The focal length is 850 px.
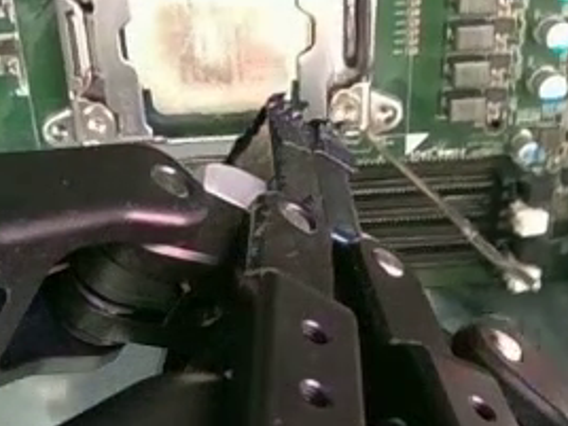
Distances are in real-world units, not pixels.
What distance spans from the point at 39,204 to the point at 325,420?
39 millimetres

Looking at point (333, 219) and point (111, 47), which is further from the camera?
point (111, 47)

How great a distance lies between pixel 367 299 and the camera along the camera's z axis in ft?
0.381

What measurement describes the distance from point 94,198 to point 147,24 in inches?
5.05

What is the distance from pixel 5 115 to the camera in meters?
0.235

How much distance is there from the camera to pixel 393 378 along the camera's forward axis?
104 millimetres

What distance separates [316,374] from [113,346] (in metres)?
0.034

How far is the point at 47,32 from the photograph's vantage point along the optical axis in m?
0.224

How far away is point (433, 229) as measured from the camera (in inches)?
10.36

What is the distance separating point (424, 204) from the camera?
258mm

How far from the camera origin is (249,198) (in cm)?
13.0

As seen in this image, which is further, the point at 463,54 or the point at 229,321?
the point at 463,54

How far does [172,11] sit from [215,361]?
0.457ft

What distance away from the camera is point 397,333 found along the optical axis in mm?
109

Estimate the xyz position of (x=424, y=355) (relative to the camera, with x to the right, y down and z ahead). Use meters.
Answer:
(0.017, 0.017, 0.102)

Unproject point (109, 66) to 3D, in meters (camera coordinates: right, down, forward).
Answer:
(-0.047, -0.039, 0.223)

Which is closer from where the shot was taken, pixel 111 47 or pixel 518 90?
pixel 111 47

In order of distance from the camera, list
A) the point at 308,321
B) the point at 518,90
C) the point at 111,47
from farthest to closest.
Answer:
1. the point at 518,90
2. the point at 111,47
3. the point at 308,321

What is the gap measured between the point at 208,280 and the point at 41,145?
14.5cm

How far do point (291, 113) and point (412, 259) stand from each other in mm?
120

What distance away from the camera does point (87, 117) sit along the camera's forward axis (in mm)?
231

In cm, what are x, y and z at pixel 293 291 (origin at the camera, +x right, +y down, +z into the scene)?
(0.1, 0.9, 9.8)

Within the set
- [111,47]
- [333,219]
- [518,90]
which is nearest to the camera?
[333,219]
